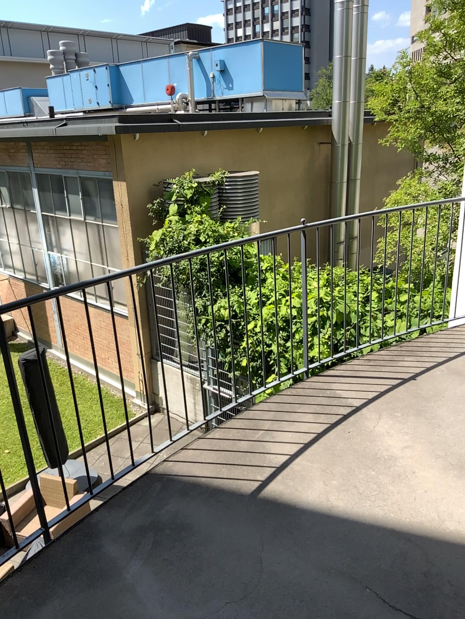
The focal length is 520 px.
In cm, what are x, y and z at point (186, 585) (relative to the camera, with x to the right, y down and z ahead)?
(-17, 104, 190)

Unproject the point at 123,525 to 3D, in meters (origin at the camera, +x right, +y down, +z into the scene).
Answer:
(-0.46, 0.95, 2.20)

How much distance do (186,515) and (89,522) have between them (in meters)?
0.42

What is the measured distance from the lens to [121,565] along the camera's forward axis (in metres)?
1.99

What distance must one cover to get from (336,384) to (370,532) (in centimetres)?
127

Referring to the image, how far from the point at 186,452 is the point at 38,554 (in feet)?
2.79

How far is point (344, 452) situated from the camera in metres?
2.62

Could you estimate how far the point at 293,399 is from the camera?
3.15 meters

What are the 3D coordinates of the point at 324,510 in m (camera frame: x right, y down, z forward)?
(0.40, 0.90, 2.24)

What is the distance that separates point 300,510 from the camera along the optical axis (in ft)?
7.37

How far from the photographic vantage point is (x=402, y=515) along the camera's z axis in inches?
86.3

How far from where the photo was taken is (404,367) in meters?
3.49

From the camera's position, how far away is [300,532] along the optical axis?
2.12 meters

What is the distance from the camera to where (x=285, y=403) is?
3.11 metres

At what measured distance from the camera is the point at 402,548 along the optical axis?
6.63ft
